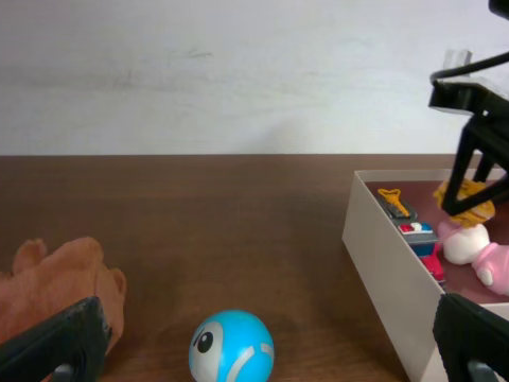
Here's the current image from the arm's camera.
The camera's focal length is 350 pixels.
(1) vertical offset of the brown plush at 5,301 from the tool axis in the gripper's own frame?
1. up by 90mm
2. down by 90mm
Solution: 2
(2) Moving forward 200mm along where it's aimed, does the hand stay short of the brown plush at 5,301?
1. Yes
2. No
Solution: 2
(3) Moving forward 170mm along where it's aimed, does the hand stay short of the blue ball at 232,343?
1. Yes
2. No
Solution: 2
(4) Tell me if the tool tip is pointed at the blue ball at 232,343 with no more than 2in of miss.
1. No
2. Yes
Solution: 1
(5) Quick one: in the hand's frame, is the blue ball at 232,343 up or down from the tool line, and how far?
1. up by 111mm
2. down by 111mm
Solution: 2
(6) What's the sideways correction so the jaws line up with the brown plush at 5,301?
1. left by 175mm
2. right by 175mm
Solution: 1
